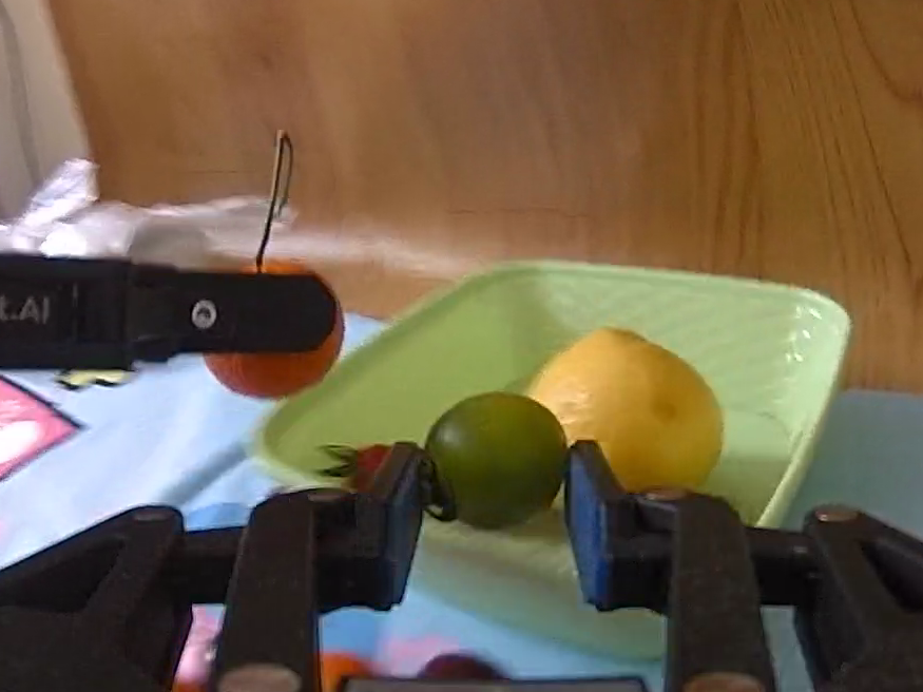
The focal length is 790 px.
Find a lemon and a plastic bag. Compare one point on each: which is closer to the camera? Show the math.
Lemon: pixel (617, 390), depth: about 23.3 cm
Plastic bag: pixel (66, 219), depth: about 48.1 cm
Compare the depths: 23.3 < 48.1
Answer: lemon
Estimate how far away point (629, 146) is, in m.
0.375
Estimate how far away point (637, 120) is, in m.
0.365
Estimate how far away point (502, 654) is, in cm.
21.6
